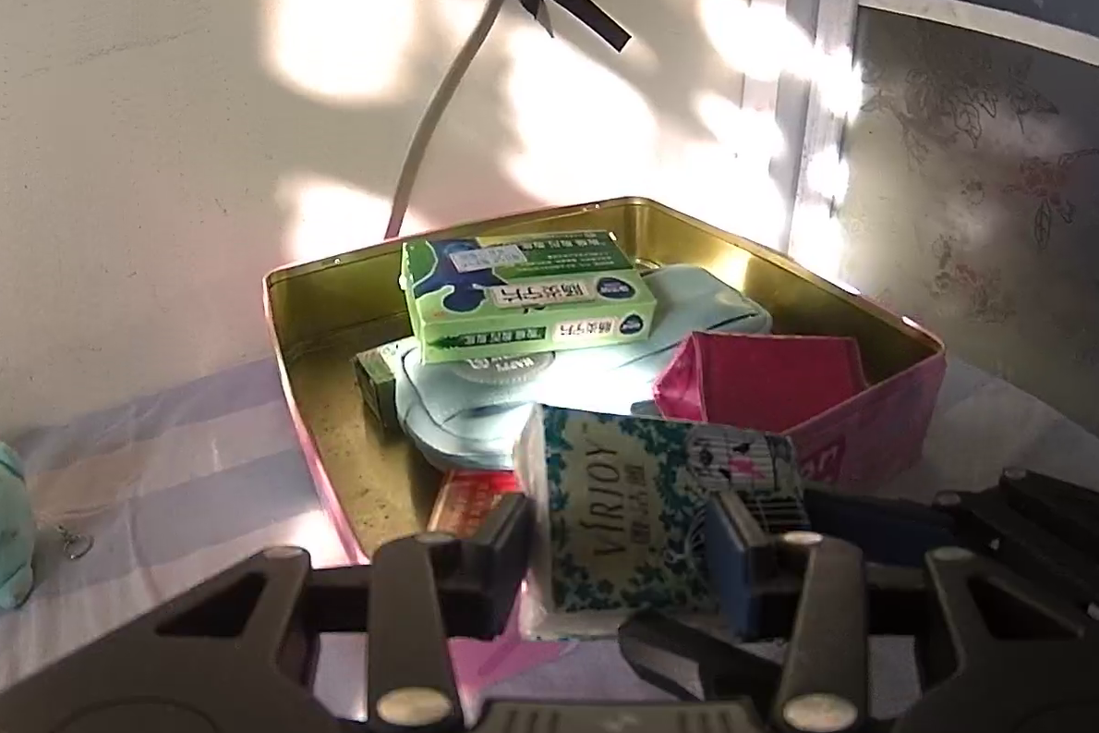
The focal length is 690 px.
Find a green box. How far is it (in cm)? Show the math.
Pixel: (517, 295)
Edge pixels: (407, 302), (643, 283)
Apparent span = √((643 - 407)² + (302 - 283)²) = 237 px
Real span ≈ 13.0 cm
Depth = focal length · real span / apparent span = 690 · 13.0 / 237 = 37.8 cm
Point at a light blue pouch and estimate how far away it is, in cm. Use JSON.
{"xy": [465, 411], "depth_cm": 32.1}
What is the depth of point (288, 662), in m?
0.071
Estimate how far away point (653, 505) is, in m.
0.158
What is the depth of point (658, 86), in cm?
59.3
